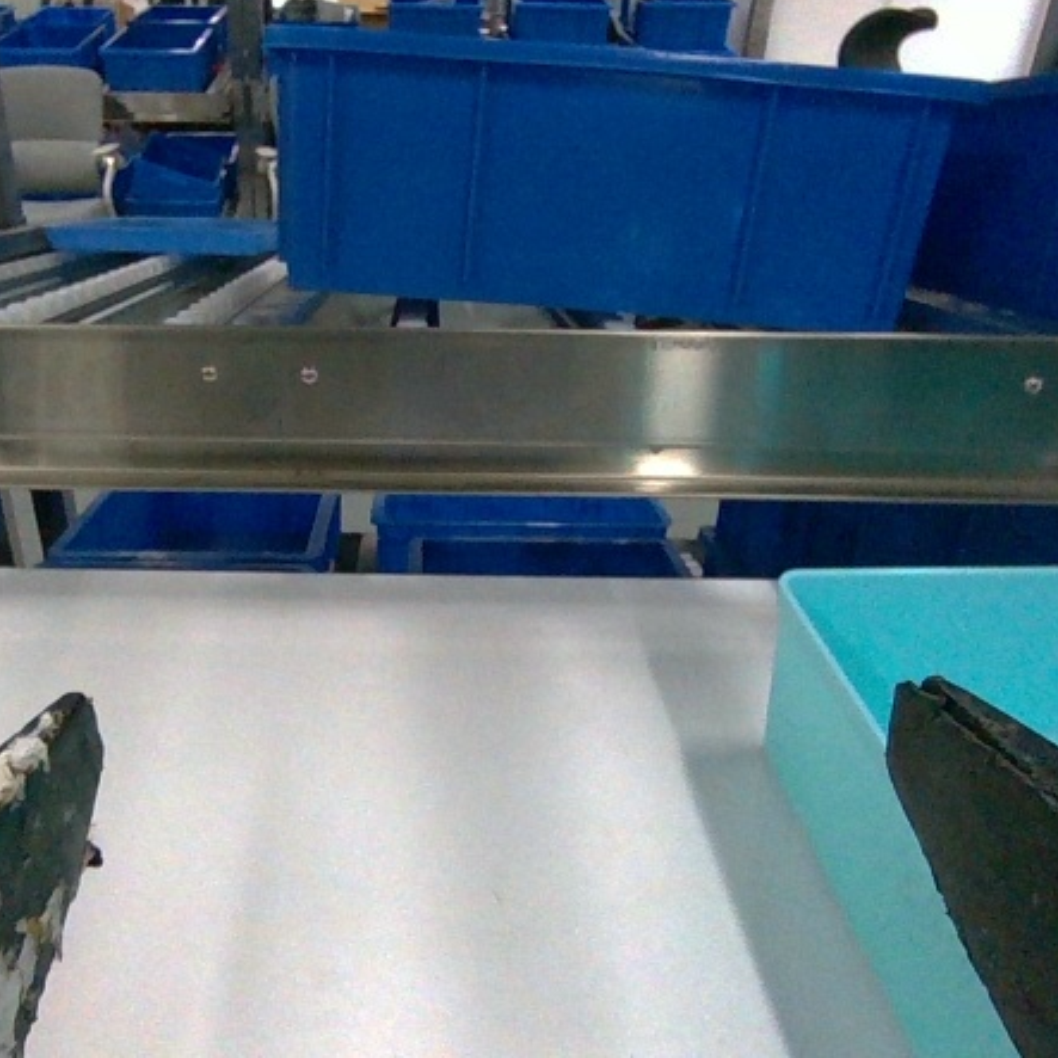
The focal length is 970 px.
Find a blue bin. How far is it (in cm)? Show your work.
Location: (734, 192)
Endpoints: (282, 152), (927, 205)
Apparent span = √((927 − 282)² + (205 − 152)²) = 647 px
True span ≈ 43.1 cm
Depth = focal length × true span / apparent span = 970 × 43.1 / 647 = 64.6 cm
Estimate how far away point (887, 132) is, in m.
0.621
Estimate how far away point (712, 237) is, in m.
0.656
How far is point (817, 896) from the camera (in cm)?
41.2
